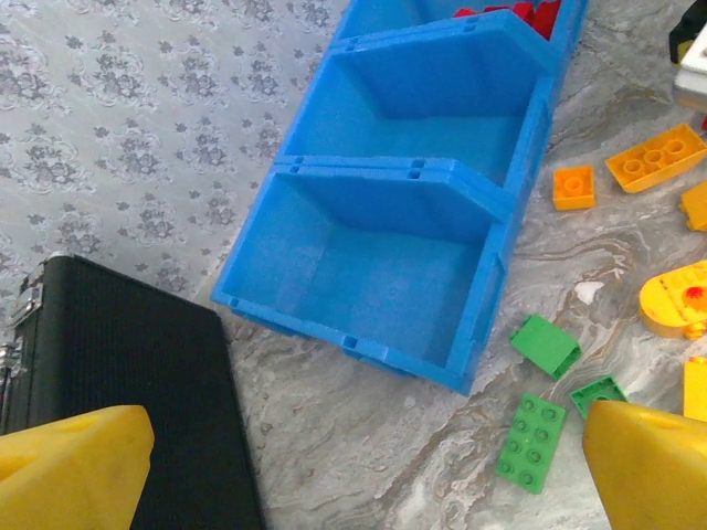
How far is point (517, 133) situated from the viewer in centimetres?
44.6

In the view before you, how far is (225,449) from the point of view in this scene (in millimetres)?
416

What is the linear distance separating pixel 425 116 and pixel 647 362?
343mm

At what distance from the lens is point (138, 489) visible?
0.294 feet

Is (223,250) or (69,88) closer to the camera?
(69,88)

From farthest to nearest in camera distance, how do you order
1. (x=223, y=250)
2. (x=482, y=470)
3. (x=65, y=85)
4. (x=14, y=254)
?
(x=223, y=250) > (x=14, y=254) > (x=65, y=85) > (x=482, y=470)

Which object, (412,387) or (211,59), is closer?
(412,387)

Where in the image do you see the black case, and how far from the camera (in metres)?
(112,366), 0.364 metres

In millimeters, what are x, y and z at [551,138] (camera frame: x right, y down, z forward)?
(191, -126, 426)

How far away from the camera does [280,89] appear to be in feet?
1.901

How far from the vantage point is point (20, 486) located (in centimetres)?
6.1

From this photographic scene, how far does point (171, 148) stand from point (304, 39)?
226 mm

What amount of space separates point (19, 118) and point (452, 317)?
1.505 ft

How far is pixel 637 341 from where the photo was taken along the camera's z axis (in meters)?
0.323

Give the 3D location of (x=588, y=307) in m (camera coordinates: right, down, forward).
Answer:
(0.186, 0.034, 0.349)

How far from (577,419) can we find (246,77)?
1.695 ft

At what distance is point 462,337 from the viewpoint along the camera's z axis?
0.335 meters

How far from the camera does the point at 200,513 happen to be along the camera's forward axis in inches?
13.81

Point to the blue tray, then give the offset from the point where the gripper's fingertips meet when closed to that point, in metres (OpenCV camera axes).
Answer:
(387, 166), offset (0.023, -0.119, 0.275)
